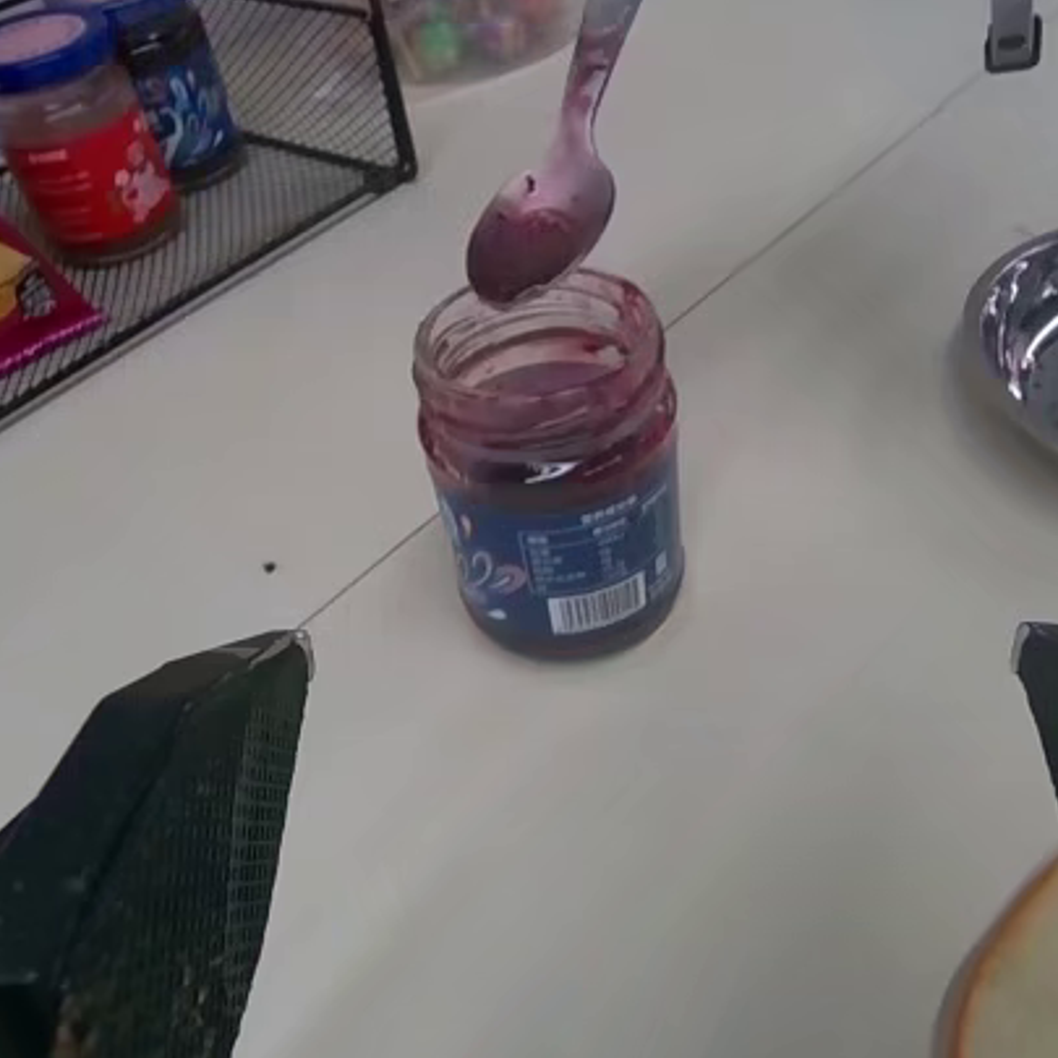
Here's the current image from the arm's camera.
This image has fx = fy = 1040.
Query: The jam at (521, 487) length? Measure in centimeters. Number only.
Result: 8.4
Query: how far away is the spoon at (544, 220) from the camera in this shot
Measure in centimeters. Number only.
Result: 20.7
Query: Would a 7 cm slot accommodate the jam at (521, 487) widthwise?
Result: yes
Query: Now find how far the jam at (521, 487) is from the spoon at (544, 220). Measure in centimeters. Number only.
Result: 5.4
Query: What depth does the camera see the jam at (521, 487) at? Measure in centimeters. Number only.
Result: 21.3
